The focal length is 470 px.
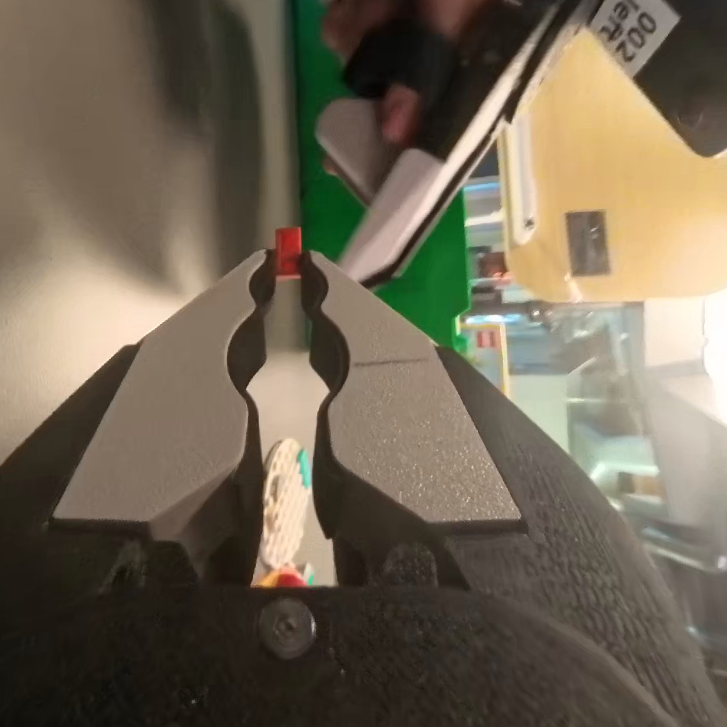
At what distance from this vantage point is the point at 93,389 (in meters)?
0.080

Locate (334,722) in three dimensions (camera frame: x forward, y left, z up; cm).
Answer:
(4.9, 0.4, -3.2)

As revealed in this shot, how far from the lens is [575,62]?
0.516 meters

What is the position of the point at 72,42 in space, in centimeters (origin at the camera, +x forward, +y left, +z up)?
(10.9, 8.1, 8.9)

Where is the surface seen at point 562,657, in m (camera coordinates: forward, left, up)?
(0.057, -0.019, -0.029)

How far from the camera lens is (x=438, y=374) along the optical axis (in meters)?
0.093

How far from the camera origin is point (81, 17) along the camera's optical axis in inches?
4.42

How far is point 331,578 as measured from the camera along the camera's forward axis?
1.203 feet

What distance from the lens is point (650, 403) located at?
347.1 cm

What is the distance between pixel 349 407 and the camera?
0.084m

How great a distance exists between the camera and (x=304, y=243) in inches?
12.01

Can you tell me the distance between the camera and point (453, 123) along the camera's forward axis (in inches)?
6.30
